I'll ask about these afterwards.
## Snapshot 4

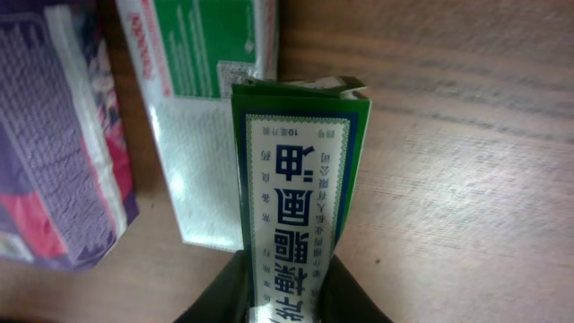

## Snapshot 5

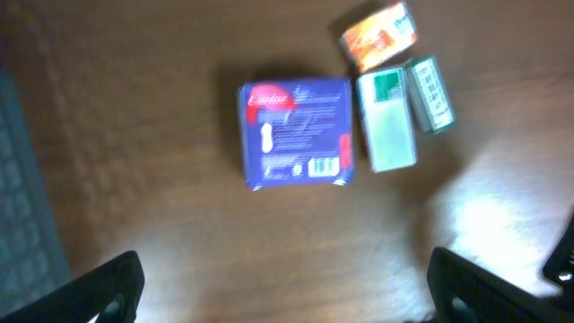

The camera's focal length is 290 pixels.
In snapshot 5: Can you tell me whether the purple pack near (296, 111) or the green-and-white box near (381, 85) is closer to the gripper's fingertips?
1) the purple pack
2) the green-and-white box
1)
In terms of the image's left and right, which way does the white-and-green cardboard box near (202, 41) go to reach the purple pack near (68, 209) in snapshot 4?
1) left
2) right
1)
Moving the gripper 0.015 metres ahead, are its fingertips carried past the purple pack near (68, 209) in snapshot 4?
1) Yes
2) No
2)
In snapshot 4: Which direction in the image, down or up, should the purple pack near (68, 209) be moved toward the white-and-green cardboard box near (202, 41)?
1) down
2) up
2)
